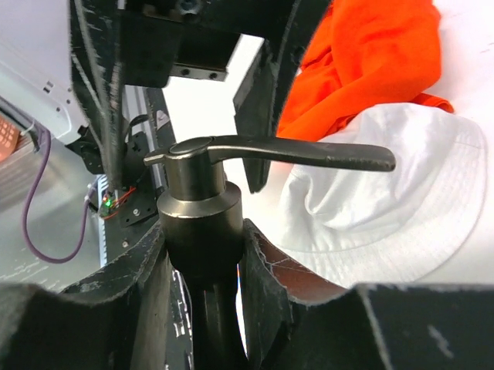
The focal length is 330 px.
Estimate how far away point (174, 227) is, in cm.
11.0
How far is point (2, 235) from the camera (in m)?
0.67
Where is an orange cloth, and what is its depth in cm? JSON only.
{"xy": [387, 34], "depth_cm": 44.9}
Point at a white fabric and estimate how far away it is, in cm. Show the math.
Position in the image: (377, 225)
Edge pixels: (288, 179), (478, 213)
Apparent size = √((478 − 288)² + (213 − 179)²) = 193 px
True size ≈ 20.0 cm
Depth = focal length × true size ÷ apparent size = 330 × 20.0 ÷ 193 = 34.2 cm
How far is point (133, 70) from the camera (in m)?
0.20
